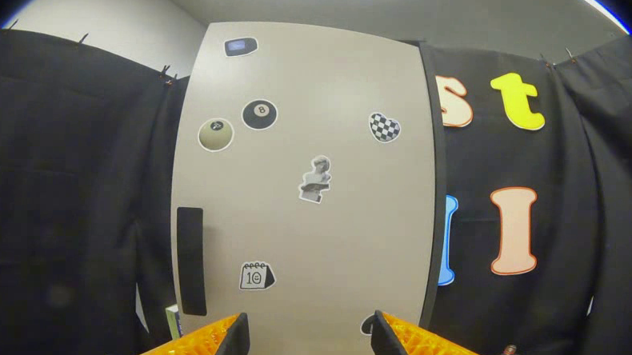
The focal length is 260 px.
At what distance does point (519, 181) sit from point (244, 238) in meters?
0.835

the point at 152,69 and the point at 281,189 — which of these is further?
the point at 152,69

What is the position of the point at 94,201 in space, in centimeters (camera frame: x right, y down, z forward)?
(-90.5, 6.7, 78.3)

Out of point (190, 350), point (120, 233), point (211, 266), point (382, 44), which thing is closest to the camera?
point (190, 350)

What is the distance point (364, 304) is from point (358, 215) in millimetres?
140

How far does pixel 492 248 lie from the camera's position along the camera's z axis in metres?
0.651

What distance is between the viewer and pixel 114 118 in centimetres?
93.1

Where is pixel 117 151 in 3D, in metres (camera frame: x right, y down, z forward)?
(-0.880, -0.174, 0.924)

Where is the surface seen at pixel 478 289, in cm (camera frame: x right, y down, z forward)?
(51.6, 37.8, 63.3)

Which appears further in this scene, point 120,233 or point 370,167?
point 120,233

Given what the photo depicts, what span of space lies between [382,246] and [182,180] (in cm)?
26.9

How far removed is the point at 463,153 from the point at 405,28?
704 millimetres

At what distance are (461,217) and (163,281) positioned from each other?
1.155 meters

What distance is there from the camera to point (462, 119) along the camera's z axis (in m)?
0.778

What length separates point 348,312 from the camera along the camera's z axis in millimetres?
301

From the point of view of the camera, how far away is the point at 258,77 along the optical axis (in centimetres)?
32.0

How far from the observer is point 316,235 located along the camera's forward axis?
307 millimetres

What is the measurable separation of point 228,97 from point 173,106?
1.063m

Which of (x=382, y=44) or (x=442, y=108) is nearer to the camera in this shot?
(x=382, y=44)

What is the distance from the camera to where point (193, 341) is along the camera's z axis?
92mm

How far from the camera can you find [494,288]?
2.017ft

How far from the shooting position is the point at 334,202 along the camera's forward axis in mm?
320

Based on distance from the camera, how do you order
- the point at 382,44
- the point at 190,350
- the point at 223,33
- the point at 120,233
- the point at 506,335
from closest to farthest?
the point at 190,350, the point at 223,33, the point at 382,44, the point at 506,335, the point at 120,233
